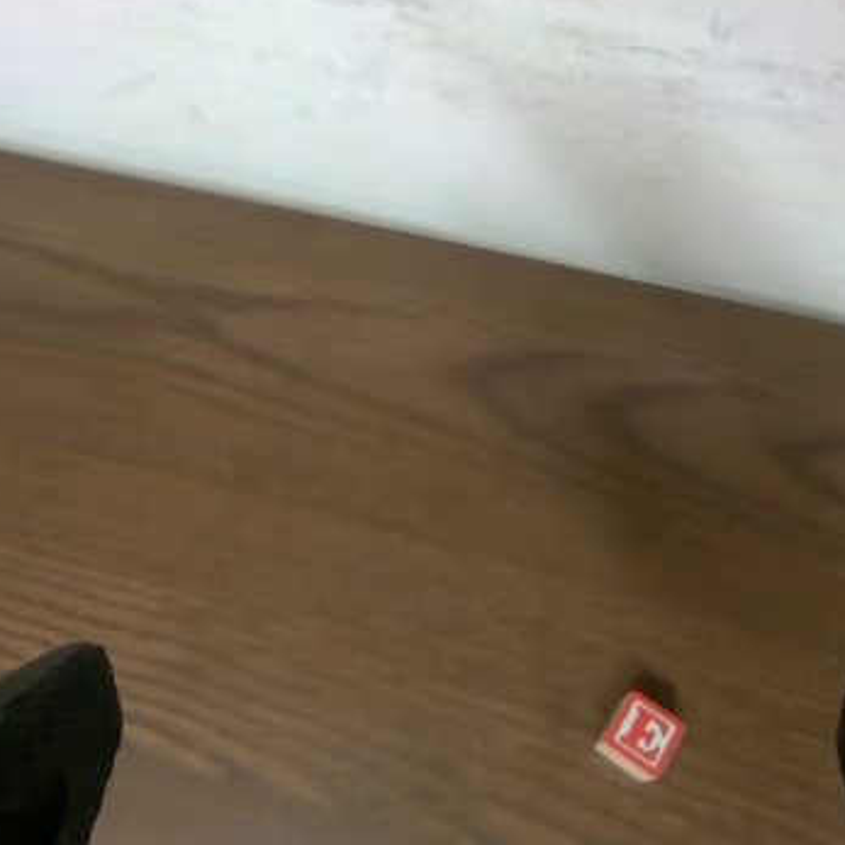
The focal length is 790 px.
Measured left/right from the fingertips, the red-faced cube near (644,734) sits 3.2 in to the right.
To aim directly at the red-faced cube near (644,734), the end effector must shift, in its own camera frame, down.
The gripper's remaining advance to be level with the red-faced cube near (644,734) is 7.8 in.
